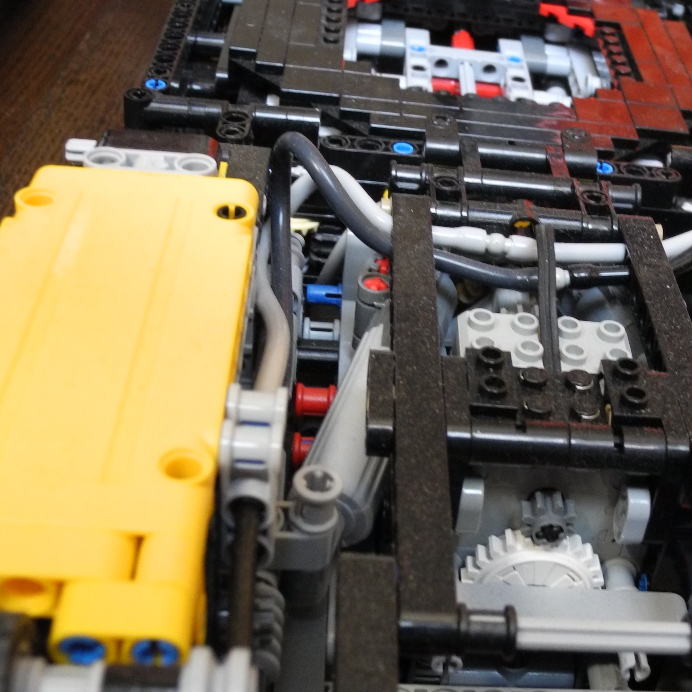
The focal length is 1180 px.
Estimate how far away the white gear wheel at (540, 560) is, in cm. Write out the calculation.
Endpoints: (460, 569), (603, 577)
Actual size ~ 2.5 cm
Size in the image = sqrt((603 - 460)**2 + (577 - 569)**2) = 143 px
Depth = focal length * actual size / size in the image = 1180 * 2.5 / 143 = 20.6 cm
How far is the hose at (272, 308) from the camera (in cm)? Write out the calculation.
Endpoints: (268, 224), (268, 391)
Actual size ~ 3.0 cm
Size in the image = 391 - 224 = 167 px
Depth = focal length * actual size / size in the image = 1180 * 3.0 / 167 = 21.2 cm
